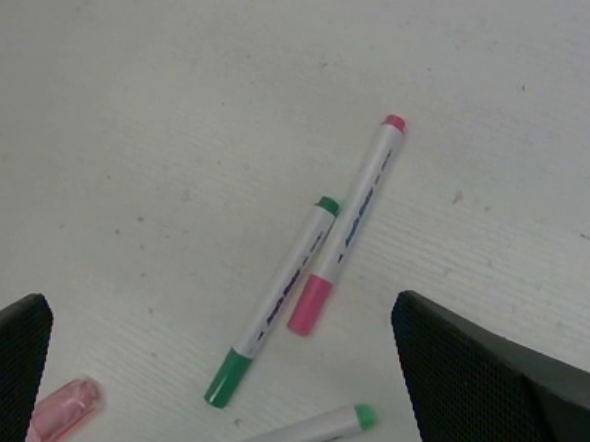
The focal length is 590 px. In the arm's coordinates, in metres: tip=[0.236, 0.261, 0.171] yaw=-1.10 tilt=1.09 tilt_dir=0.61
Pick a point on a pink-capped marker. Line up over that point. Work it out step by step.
Pink-capped marker: pixel (328, 264)
Where the gripper would land: (304, 317)
Offset right in the picture: about 0.012 m
Offset up in the picture: about 0.026 m
Picture right, in the arm's axes = (cos(yaw), sin(yaw)) = (cos(-1.10), sin(-1.10)) = (0.454, -0.891)
Picture up, in the arm's axes = (-sin(yaw), cos(yaw)) = (0.891, 0.454)
Move = offset right * picture right + offset up * picture up = 0.012 * (0.454, -0.891) + 0.026 * (0.891, 0.454) = (0.029, 0.001) m
Goal = tip + move = (0.236, 0.261) + (0.029, 0.001) = (0.265, 0.262) m
Distance to move = sqrt(0.029^2 + 0.001^2) = 0.029 m
Already lined up (within 0.02 m)? 0.029 >= 0.02, so no
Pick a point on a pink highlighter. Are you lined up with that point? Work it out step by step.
Pink highlighter: pixel (76, 401)
Where the gripper would land: (304, 317)
Offset right in the picture: about -0.124 m
Offset up in the picture: about -0.043 m
Picture right, in the arm's axes = (cos(yaw), sin(yaw)) = (cos(-1.10), sin(-1.10)) = (0.454, -0.891)
Picture up, in the arm's axes = (-sin(yaw), cos(yaw)) = (0.891, 0.454)
Move = offset right * picture right + offset up * picture up = -0.124 * (0.454, -0.891) + (-0.043) * (0.891, 0.454) = (-0.095, 0.091) m
Goal = tip + move = (0.236, 0.261) + (-0.095, 0.091) = (0.141, 0.352) m
Distance to move = sqrt((-0.095)^2 + 0.091^2) = 0.132 m
Lined up (within 0.02 m)? 0.132 >= 0.02, so no
